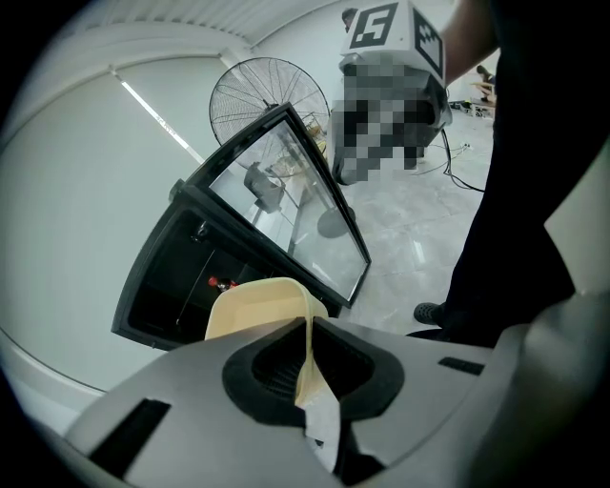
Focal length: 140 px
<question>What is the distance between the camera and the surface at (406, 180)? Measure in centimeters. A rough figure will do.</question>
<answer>127 centimeters</answer>
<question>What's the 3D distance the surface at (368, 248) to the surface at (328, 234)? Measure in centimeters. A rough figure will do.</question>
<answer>64 centimeters</answer>
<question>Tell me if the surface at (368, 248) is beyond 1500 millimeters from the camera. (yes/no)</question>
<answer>No</answer>
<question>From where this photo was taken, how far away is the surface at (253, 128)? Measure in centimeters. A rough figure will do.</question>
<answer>29 centimeters</answer>
